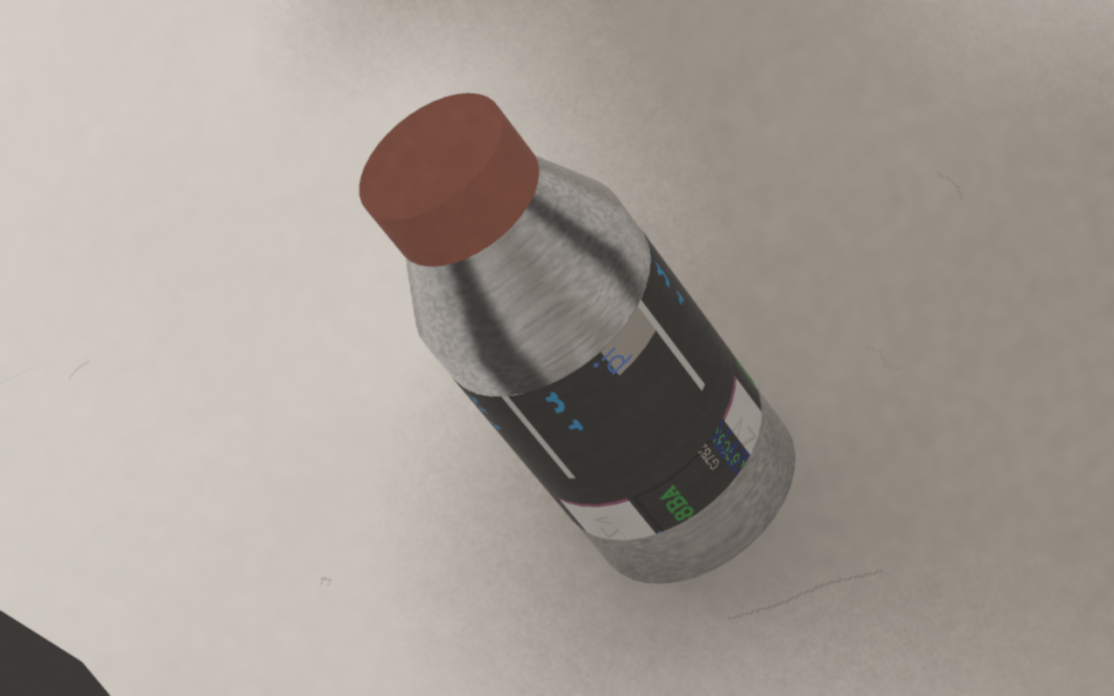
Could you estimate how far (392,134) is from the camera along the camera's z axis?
1.691ft

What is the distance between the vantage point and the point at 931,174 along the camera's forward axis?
592 millimetres

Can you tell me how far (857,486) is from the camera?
0.55 metres

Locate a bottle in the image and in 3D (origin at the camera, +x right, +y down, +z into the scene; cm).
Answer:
(578, 343), at (0.4, -0.1, 51.0)

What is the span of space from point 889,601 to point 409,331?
0.17 m

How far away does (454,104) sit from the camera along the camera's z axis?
20.13 inches

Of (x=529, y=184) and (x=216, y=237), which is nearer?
(x=529, y=184)

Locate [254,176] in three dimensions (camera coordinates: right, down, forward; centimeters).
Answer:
(-7.7, -4.4, 72.5)

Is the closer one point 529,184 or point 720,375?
point 529,184

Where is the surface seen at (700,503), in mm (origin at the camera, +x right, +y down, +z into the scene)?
(27, 30, 539)

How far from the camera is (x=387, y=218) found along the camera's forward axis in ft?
1.64

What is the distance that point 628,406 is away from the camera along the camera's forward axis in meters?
0.52

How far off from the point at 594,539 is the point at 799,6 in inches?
6.30

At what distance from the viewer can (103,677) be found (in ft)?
2.05

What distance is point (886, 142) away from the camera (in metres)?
0.61

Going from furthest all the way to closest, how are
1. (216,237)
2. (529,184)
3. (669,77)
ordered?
(216,237) → (669,77) → (529,184)

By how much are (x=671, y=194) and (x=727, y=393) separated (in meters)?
0.10

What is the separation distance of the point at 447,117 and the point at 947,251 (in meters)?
0.12
